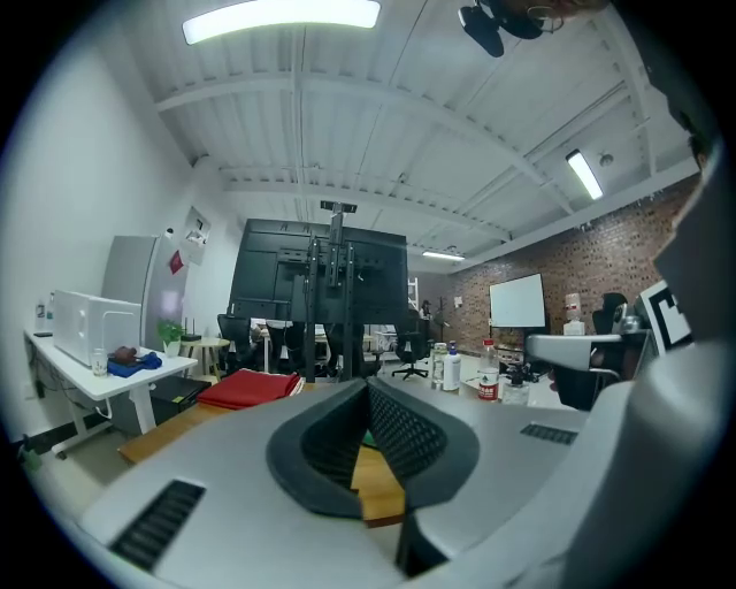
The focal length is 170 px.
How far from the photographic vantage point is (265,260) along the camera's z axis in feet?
3.61

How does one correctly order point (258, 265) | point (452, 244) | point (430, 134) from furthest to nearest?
point (452, 244) > point (430, 134) > point (258, 265)

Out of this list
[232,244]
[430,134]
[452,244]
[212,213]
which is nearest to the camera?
[430,134]

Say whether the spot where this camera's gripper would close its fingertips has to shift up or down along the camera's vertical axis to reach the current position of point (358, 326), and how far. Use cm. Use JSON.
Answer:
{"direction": "down", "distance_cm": 33.0}

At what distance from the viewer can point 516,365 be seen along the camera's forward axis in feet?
8.57

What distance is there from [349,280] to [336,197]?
2.11m

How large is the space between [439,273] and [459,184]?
3303 millimetres

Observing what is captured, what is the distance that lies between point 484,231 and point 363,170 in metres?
2.96

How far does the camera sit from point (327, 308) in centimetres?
110.6

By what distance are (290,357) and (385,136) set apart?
9.831ft

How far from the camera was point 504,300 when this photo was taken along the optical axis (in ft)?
10.37

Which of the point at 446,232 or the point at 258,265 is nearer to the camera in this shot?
the point at 258,265

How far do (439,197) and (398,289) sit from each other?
8.046 ft

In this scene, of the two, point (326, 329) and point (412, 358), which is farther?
point (412, 358)

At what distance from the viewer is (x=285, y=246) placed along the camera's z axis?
1061 mm

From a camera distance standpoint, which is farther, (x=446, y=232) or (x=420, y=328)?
(x=446, y=232)

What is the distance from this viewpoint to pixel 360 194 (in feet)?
8.78

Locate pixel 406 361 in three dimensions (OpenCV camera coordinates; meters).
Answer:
(0.654, 1.214, 2.790)

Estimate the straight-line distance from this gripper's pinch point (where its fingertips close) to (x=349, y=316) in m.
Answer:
0.94

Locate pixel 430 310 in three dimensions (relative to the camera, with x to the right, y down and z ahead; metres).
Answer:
(1.941, 0.608, 5.185)

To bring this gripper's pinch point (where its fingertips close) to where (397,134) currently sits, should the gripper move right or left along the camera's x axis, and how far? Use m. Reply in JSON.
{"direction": "right", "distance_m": 0.344}

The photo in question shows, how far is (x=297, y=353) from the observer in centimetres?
209.8

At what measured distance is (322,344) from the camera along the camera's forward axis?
3.33 meters

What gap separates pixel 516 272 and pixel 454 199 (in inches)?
95.82

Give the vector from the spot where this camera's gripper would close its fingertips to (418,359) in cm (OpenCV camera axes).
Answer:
(83.2, 110.9, 263.5)

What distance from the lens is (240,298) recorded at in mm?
1010

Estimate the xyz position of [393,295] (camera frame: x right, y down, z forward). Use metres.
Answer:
(0.193, 0.035, 1.284)
